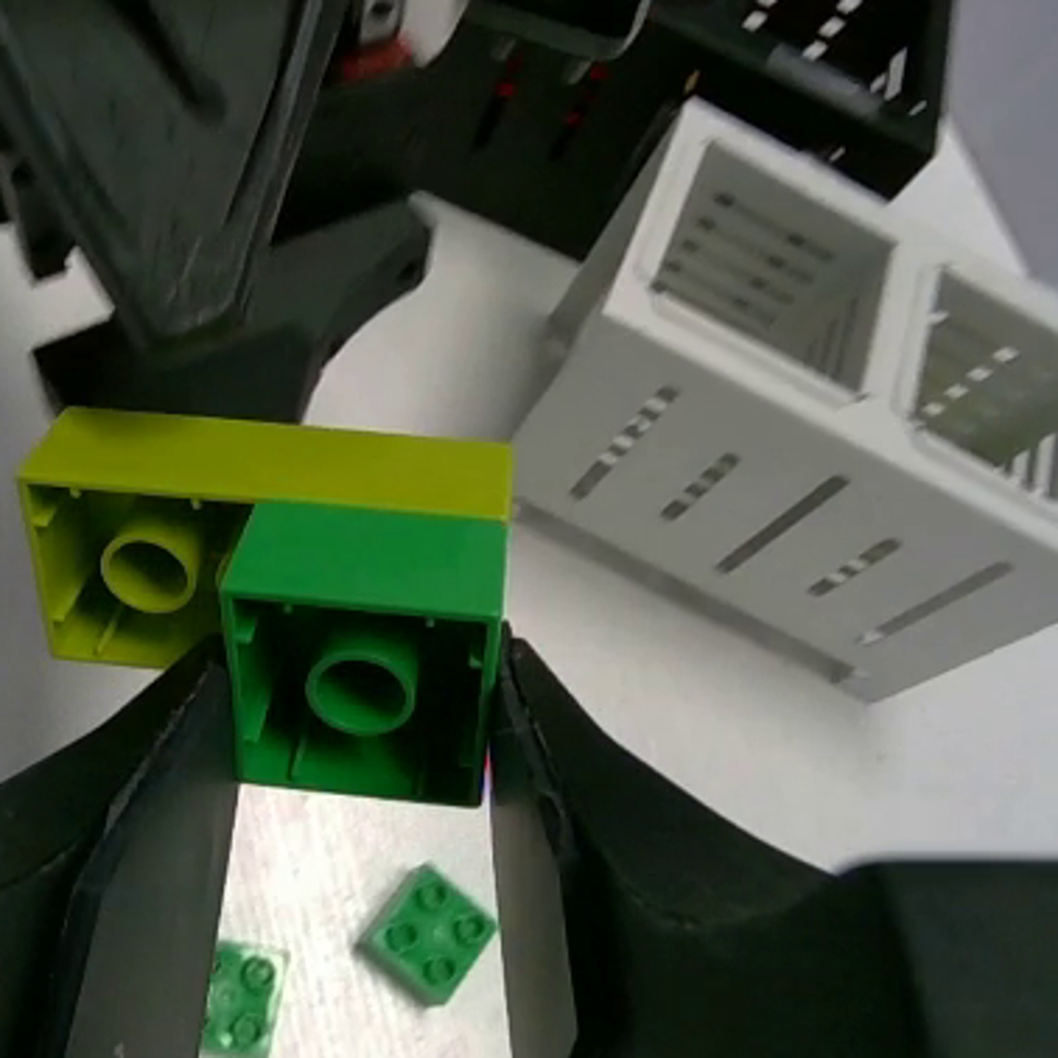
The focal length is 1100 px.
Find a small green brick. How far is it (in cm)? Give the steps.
Pixel: (426, 939)
Endpoints: (395, 978), (463, 893)
Apparent size = √((463 − 395)² + (978 − 893)²) = 109 px
Actual size ≈ 3.4 cm
Distance = focal length × actual size ÷ apparent size = 1100 × 3.4 ÷ 109 = 34.3 cm
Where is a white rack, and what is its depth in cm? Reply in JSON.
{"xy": [838, 426], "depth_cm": 33.3}
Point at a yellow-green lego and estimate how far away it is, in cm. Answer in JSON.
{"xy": [135, 499], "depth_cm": 14.6}
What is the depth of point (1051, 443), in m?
0.40
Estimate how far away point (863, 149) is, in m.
0.41
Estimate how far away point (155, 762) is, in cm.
10.1
